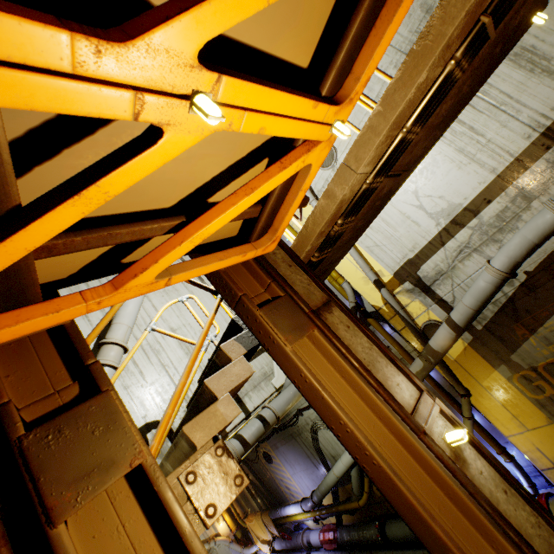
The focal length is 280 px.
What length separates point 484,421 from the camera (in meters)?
8.77

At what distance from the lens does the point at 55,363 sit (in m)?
1.84

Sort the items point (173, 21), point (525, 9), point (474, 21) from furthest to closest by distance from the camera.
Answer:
point (525, 9) > point (474, 21) > point (173, 21)

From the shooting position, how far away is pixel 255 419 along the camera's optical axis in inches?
286

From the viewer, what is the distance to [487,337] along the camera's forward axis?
7633mm

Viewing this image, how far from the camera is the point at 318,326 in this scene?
291 centimetres

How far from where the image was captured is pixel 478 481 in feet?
8.18

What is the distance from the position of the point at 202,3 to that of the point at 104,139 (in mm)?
769

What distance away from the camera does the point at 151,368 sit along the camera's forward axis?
7512 mm

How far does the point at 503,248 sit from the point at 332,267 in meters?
3.85

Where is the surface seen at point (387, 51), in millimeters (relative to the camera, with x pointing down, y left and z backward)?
(-5883, -2879, -7227)

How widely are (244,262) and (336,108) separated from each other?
184 centimetres

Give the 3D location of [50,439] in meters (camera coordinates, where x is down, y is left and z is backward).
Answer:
(0.85, 1.19, -1.45)

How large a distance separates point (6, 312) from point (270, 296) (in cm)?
212

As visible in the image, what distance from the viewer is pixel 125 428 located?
1.61m

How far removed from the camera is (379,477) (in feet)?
7.22

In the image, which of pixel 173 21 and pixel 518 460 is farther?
pixel 518 460

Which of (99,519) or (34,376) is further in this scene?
(34,376)

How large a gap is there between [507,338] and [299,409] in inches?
383

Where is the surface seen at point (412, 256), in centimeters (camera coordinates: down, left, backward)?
(-61, -406, -830)

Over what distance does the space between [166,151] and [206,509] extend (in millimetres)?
2551

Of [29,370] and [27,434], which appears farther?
[29,370]

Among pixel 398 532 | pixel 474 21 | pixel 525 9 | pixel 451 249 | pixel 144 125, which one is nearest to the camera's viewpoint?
pixel 144 125
